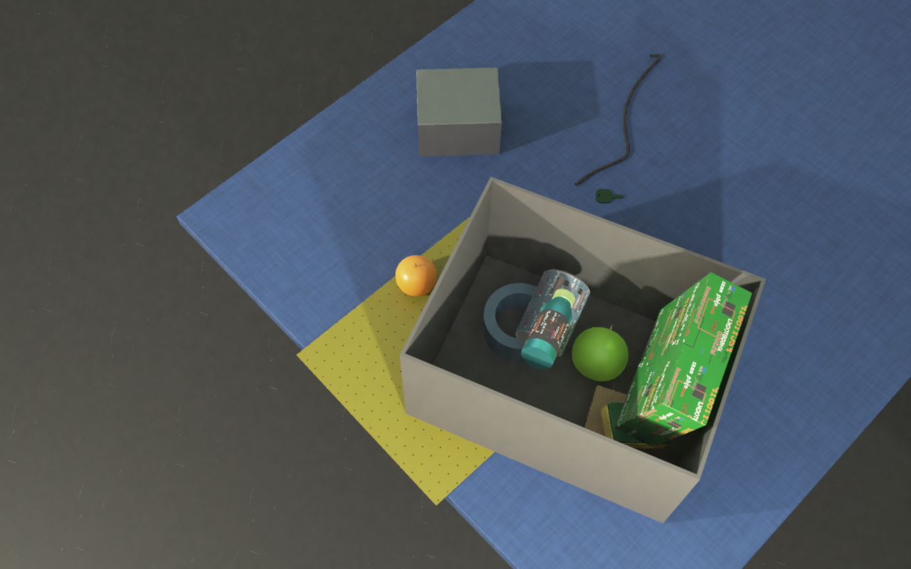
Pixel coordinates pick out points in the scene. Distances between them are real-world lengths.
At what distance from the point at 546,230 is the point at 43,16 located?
1922 millimetres

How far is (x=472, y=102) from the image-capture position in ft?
5.189

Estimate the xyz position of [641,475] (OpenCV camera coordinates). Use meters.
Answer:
(0.238, 0.244, 1.230)

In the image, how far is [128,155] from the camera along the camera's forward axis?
2.464 meters

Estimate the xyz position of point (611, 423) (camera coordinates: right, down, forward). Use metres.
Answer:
(0.215, 0.192, 1.326)

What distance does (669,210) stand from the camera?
159.6cm

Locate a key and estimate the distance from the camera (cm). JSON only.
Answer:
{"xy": [606, 196], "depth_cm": 160.3}

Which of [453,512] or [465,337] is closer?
[465,337]

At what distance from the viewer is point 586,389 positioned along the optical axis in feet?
4.735

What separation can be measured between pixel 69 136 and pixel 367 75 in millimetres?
791

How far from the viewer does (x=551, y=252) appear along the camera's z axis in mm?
1455

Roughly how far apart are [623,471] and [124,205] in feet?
5.291

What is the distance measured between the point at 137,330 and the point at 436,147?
1000 mm

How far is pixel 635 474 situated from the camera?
4.052 ft

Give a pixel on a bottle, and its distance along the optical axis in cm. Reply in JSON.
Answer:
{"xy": [549, 331], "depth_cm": 128.9}

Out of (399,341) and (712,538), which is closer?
(712,538)

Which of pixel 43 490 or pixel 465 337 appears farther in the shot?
pixel 43 490

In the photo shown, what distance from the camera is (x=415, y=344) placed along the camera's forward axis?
1274 millimetres

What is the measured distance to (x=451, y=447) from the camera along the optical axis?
140.3 centimetres
